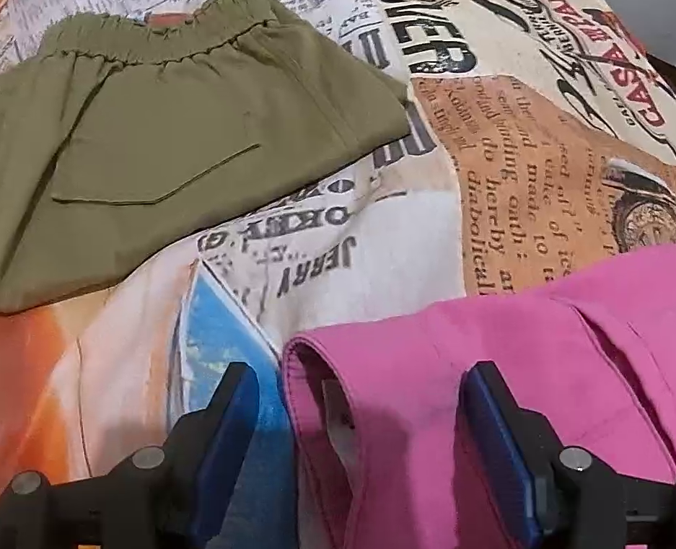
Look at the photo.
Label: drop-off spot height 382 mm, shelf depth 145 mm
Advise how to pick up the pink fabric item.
Pinch a fold gently and lift slowly
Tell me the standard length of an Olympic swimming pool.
50 metres
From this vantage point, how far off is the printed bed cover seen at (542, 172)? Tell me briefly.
Around 18 centimetres.
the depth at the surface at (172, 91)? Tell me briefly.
It's about 24 centimetres away.
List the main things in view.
Olive green garment, pink fabric item, printed cover, two gripper fingers
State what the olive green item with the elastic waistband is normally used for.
Wearing on the lower body
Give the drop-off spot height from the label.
The drop-off spot height is 382 mm.
